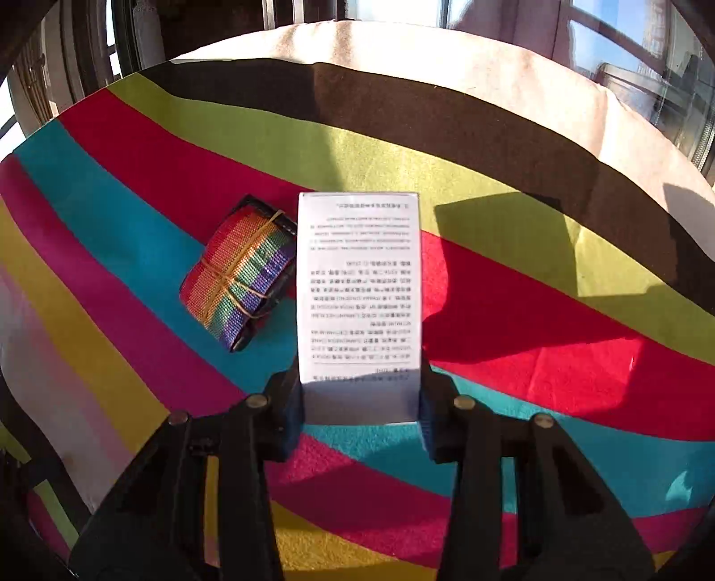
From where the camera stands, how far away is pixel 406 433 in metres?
0.125

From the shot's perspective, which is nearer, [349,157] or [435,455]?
[435,455]

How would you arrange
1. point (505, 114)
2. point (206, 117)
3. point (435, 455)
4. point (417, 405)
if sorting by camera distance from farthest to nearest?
point (206, 117)
point (505, 114)
point (417, 405)
point (435, 455)

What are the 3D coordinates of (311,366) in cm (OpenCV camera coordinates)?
(-1.8, 2.9, 9.1)

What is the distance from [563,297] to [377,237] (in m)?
0.126

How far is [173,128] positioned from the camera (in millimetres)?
188

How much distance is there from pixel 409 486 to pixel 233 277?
0.474ft

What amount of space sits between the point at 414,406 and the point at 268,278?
0.318 feet

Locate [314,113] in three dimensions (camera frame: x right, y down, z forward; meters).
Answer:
(-0.031, -0.111, 0.157)

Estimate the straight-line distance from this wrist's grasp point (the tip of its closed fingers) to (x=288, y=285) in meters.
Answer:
0.060

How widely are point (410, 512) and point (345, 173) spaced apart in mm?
194

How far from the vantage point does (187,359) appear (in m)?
0.144

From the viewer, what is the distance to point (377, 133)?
5.93 inches

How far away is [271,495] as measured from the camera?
10.2 cm

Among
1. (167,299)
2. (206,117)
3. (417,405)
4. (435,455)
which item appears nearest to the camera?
(435,455)

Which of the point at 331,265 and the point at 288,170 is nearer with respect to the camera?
the point at 331,265

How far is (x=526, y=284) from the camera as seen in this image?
0.140m

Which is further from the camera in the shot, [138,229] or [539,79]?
[138,229]

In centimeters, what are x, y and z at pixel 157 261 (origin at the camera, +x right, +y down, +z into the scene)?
(-15.3, -1.5, 16.5)

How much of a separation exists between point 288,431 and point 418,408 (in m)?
0.046

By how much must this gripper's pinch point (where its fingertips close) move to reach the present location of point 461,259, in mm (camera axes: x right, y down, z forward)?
(55, -49, 20)

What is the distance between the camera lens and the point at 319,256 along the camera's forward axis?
9.3 centimetres

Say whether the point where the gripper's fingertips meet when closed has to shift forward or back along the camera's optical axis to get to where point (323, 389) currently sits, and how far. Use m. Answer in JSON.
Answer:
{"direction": "back", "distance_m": 0.039}

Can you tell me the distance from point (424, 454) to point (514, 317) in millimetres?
90

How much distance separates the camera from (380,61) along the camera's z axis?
13.5 centimetres

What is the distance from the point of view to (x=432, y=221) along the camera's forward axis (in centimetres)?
15.3

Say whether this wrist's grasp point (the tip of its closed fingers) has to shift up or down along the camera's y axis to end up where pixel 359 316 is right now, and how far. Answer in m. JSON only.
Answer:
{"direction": "up", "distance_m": 0.025}
